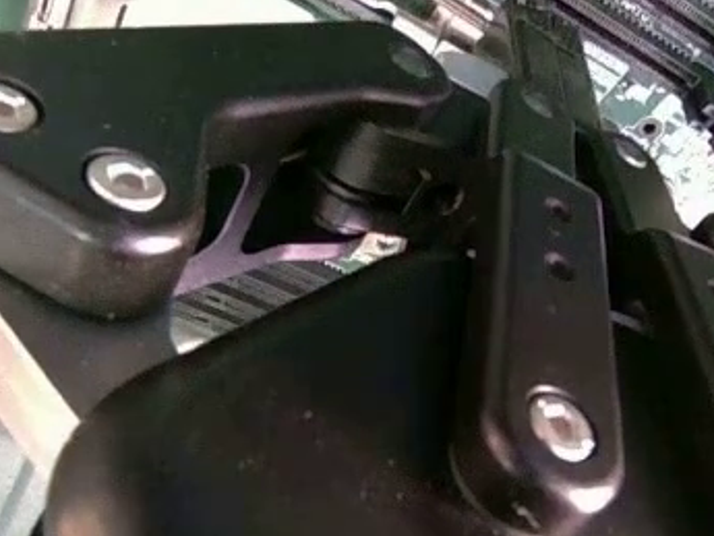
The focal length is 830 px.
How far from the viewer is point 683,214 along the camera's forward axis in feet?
0.616

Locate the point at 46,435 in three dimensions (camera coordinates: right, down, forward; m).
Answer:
(-0.027, 0.015, 0.074)

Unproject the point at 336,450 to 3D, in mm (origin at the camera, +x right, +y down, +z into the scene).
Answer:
(-1, 14, 61)

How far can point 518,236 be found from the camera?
81 millimetres

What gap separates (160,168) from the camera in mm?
78

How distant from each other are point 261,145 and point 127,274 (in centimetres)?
2.9

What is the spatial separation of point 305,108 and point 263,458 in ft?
0.164

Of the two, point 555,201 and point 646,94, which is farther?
point 646,94

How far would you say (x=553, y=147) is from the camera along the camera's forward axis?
0.104 metres

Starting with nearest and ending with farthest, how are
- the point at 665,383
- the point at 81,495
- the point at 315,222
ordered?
the point at 81,495, the point at 665,383, the point at 315,222

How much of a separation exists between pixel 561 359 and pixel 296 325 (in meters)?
0.023

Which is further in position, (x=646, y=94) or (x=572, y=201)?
(x=646, y=94)

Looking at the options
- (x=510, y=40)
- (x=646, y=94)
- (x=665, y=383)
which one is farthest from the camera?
(x=646, y=94)

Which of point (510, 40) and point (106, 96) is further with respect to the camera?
point (510, 40)

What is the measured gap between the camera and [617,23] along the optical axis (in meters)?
0.156

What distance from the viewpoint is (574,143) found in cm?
11.5

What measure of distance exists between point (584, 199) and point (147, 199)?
47mm

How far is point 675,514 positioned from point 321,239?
0.056m

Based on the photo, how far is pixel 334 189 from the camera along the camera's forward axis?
10.7cm

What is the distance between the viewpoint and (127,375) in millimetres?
73

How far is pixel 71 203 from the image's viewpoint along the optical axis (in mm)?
71

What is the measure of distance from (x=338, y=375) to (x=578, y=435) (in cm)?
2.0

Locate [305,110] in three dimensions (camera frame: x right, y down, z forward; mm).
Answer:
(-6, -18, 98)
